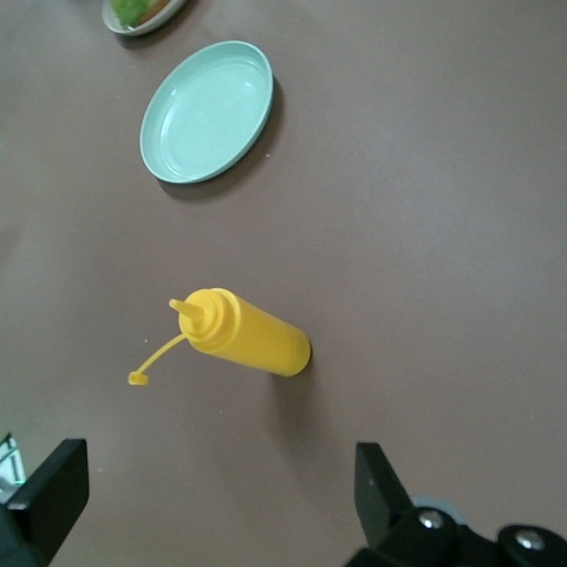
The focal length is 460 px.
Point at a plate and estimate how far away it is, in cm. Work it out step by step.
Location: (207, 112)
Endpoints: (150, 170), (265, 56)
Span in pixels = √((265 - 150)² + (170 - 56)²) = 162 px
Physical span ≈ 19.6 cm
Depth = focal length · physical span / span in pixels = 460 · 19.6 / 162 = 55.7 cm
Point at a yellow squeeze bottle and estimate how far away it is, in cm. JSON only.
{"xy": [220, 324], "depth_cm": 30.6}
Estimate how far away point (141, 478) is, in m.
0.48
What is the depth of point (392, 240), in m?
0.42
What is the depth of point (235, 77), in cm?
57.6
